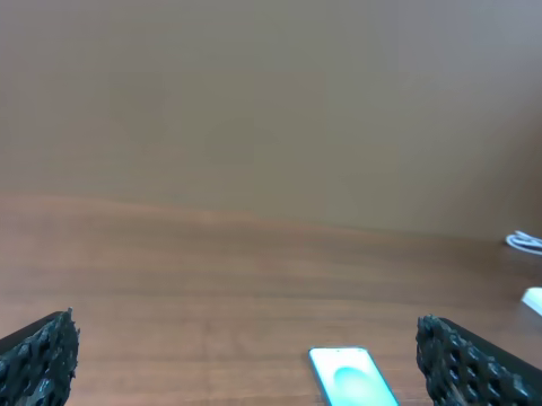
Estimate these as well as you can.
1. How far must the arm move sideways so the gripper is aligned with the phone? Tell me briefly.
About 96 mm right, I think.
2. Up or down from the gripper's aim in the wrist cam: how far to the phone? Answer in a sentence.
It's 240 mm down.
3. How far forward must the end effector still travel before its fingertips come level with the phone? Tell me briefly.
Something like 170 mm.
